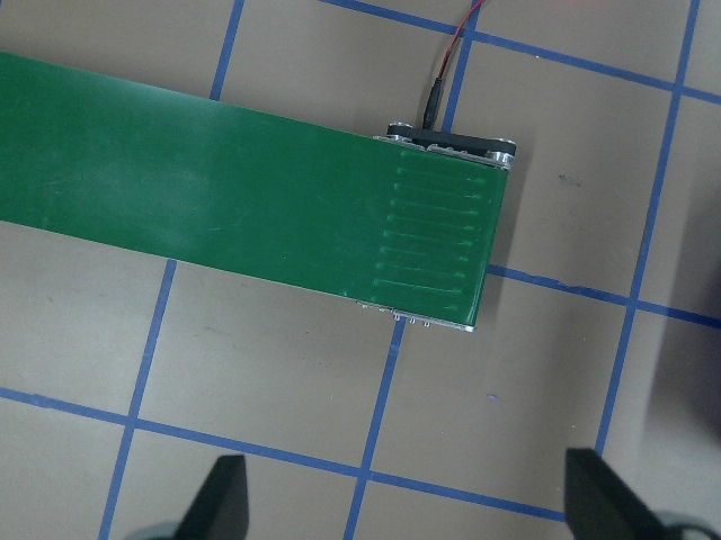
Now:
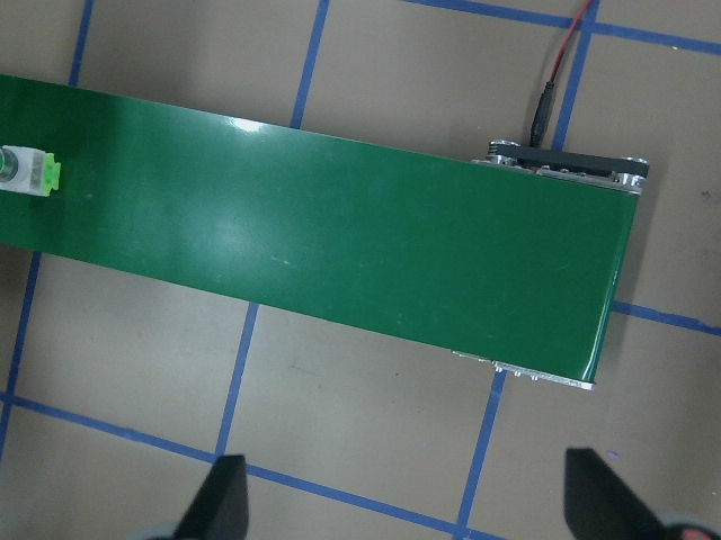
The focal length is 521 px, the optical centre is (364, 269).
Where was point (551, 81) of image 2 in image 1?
[439, 77]
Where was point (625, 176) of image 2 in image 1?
[498, 153]
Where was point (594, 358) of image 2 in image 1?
[475, 304]
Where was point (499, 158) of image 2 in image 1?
[397, 137]
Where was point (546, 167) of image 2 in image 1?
[435, 144]
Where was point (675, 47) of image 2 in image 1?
[537, 56]
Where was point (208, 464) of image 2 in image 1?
[121, 426]
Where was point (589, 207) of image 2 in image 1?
[469, 178]
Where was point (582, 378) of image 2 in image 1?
[466, 322]
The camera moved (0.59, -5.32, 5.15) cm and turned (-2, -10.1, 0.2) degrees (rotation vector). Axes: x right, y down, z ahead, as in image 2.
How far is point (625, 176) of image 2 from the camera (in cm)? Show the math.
Same point in image 1: (498, 153)
Lens distortion: small
Corrected for the turn = (498, 153) rotated by (2, 10.1, -0.2) degrees = (603, 125)
Shift in y = 125 - 176 = -51 px
Pixels from centre = 125 - 269 = -144 px
Depth = (focal length * move down - pixels from centre * move ahead) / shift = (521 * (-5.32) - (-144) * 5.15) / (-51) = (-2771.72 - (-741.6)) / (-51) = -2030.12 / (-51) = 39.8 cm
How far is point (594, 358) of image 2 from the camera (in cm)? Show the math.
Same point in image 1: (475, 304)
Lens distortion: small
Corrected for the turn = (475, 304) rotated by (2, 10.1, -0.2) degrees = (576, 287)
Shift in y = 287 - 358 = -71 px
Pixels from centre = 287 - 269 = 18 px
Depth = (focal length * move down - pixels from centre * move ahead) / shift = (521 * (-5.32) - 18 * 5.15) / (-71) = (-2771.72 - 92.7) / (-71) = -2864.42 / (-71) = 40.3 cm
